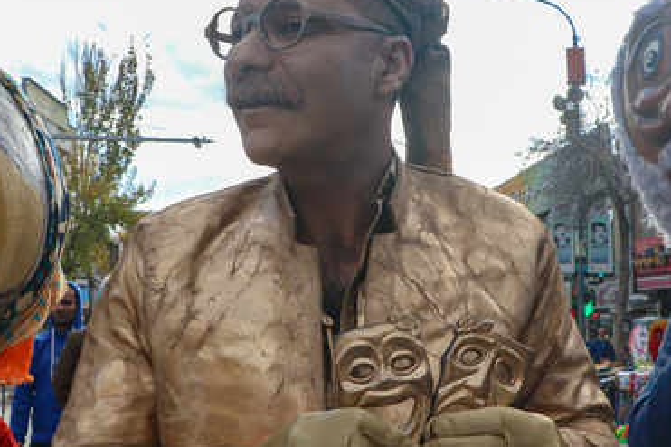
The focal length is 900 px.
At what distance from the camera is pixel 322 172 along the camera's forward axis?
165 centimetres

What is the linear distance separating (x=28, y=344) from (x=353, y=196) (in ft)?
3.84

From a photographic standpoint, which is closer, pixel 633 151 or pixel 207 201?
pixel 207 201

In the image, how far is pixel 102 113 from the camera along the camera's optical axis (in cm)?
2291

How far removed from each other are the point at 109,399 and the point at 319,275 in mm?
429

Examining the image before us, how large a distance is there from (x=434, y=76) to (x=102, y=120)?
72.1 feet

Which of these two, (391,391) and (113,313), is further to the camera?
(113,313)

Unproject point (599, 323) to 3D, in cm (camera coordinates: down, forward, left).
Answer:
(301, 2729, -797)

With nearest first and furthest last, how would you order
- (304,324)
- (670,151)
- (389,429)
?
(389,429) → (304,324) → (670,151)

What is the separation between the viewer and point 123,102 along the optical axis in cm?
2299

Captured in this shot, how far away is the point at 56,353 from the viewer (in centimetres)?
527

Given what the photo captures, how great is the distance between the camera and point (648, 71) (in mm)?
2435

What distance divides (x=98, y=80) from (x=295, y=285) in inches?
883

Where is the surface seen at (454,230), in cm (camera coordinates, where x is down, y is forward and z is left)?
(1, 172, -23)

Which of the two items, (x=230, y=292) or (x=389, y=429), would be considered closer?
(x=389, y=429)

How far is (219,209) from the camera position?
5.82 ft

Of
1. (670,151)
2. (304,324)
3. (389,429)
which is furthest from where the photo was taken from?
(670,151)

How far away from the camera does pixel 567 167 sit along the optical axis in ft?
73.3

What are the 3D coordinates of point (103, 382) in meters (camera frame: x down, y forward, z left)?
(0.28, 1.57, 0.41)

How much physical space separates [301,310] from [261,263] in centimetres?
12

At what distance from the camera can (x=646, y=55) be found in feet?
8.03

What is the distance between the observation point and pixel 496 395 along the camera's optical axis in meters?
1.46

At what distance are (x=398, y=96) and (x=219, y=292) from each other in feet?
1.91
